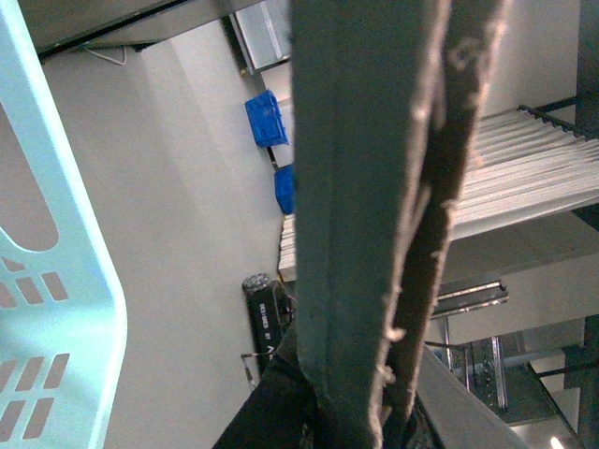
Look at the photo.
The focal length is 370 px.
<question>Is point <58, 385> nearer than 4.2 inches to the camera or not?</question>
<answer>No</answer>
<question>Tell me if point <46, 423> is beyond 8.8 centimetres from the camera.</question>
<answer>Yes</answer>
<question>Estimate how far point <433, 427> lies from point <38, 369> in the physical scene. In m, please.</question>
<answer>0.266 metres</answer>
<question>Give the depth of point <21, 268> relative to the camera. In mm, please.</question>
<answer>237 millimetres</answer>
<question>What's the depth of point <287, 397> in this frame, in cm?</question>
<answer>6.8 centimetres</answer>
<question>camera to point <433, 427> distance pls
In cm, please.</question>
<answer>6.1 centimetres</answer>
